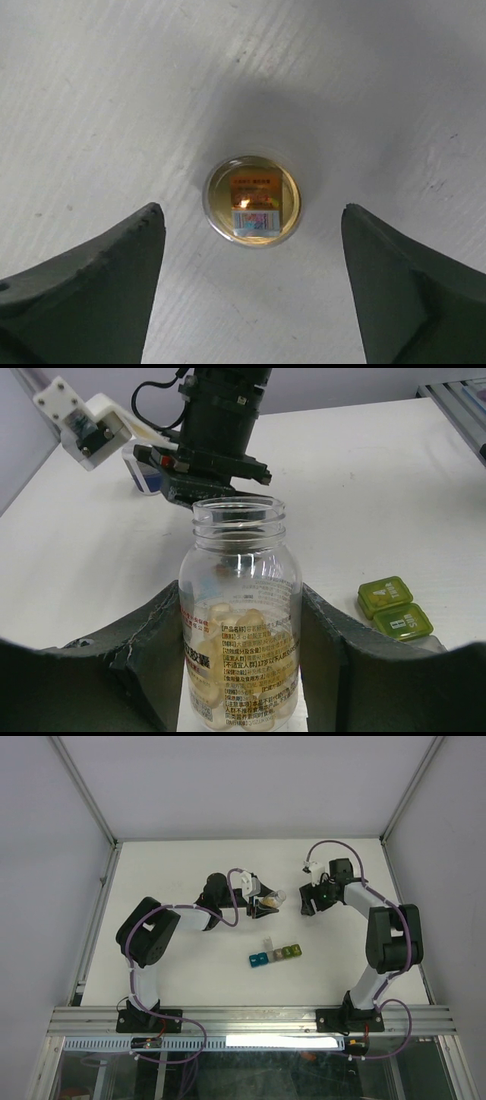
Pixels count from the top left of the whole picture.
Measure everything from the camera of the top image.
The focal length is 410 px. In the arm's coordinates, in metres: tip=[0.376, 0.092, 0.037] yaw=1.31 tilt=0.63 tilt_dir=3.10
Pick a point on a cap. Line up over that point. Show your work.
Cap: pixel (252, 199)
Spot straight below the gripper: (259, 198)
Gap right in the picture ≈ -0.003 m
Gap up in the picture ≈ 0.000 m
Picture right, in the arm's axes = (cos(yaw), sin(yaw)) = (cos(1.31), sin(1.31)) = (0.258, 0.966)
Picture up, in the arm's axes = (-sin(yaw), cos(yaw)) = (-0.966, 0.258)
Move = gap right * picture right + gap up * picture up = -0.003 * (0.258, 0.966) + 0.000 * (-0.966, 0.258) = (-0.001, -0.003) m
Target = tip + move = (0.376, 0.092) + (-0.001, -0.003) = (0.375, 0.089) m
Distance to move = sqrt((-0.001)^2 + (-0.003)^2) = 0.003 m
Lined up already (within 0.02 m)? 0.003 < 0.02, so yes
